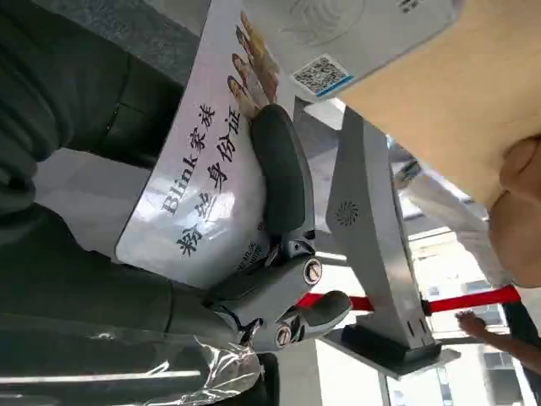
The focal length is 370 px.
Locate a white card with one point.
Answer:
[201,161]

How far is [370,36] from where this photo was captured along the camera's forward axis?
15.1 cm

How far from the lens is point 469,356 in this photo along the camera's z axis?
326.3cm

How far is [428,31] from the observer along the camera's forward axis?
0.492 feet

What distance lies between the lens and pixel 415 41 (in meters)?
0.15

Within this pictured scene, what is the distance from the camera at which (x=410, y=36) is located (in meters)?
0.15

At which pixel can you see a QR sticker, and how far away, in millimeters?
(321, 76), 174 millimeters

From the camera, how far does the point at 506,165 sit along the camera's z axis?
1.129 feet

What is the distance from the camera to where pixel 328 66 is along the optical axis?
0.17 meters
